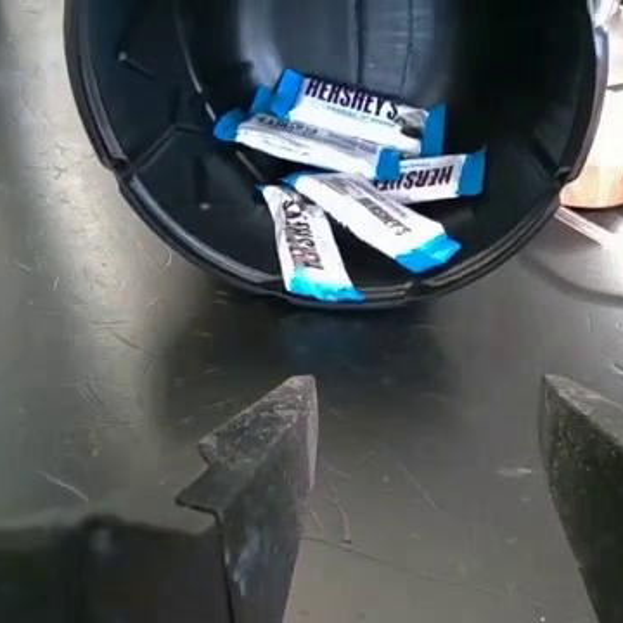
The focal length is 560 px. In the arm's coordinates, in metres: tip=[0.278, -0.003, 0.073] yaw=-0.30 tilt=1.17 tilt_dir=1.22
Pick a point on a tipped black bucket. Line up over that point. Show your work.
Tipped black bucket: pixel (173, 208)
Where the gripper would land: (375, 577)
Error right in the image ≈ -0.086 m
Error up in the image ≈ 0.123 m
Image right, in the arm's axes = (cos(yaw), sin(yaw)) = (cos(-0.30), sin(-0.30)) = (0.955, -0.296)
Image up, in the arm's axes = (-sin(yaw), cos(yaw)) = (0.296, 0.955)
Move = error right × image right + error up × image up = -0.086 × (0.955, -0.296) + 0.123 × (0.296, 0.955) = (-0.046, 0.143) m
New position = tip + move = (0.278, -0.003) + (-0.046, 0.143) = (0.232, 0.140) m
Distance to move = √((-0.046)² + 0.143²) = 0.150 m
Lined up before the move (within 0.02 m)? 0.150 ≥ 0.02, so no
